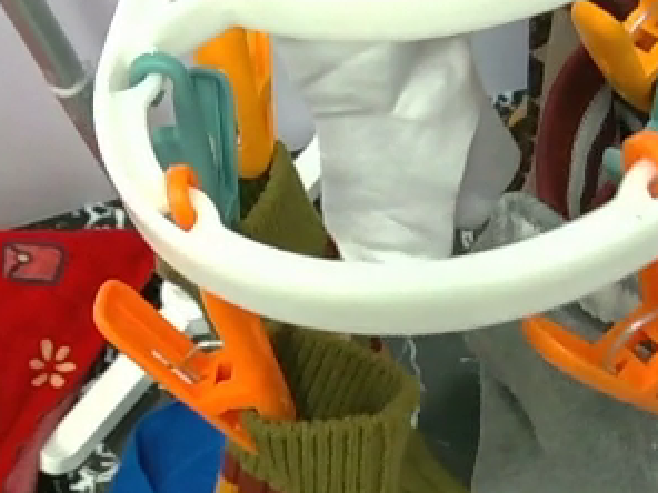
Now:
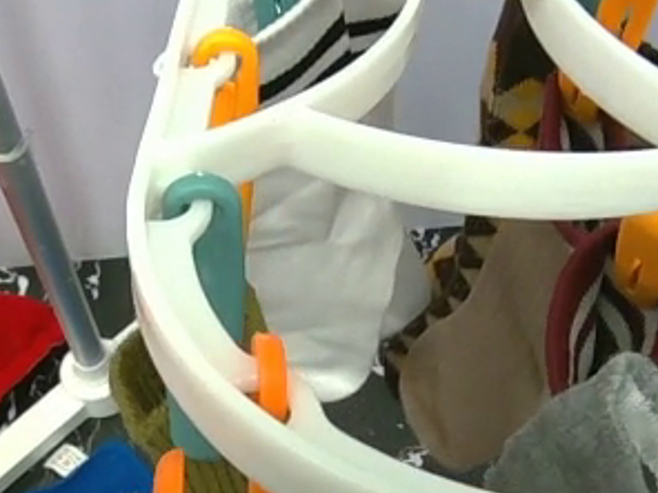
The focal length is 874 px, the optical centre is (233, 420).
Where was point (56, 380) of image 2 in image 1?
[159, 304]
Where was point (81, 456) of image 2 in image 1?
hidden
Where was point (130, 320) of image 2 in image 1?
hidden
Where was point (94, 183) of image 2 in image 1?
hidden
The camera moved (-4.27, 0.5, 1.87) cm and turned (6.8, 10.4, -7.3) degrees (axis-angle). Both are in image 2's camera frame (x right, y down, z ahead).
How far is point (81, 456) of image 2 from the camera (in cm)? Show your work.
Same point in image 1: hidden, so can't triangulate
Depth by eye ≈ 66.3 cm
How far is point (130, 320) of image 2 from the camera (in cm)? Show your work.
Same point in image 1: hidden, so can't triangulate
Depth by eye ≈ 73.0 cm
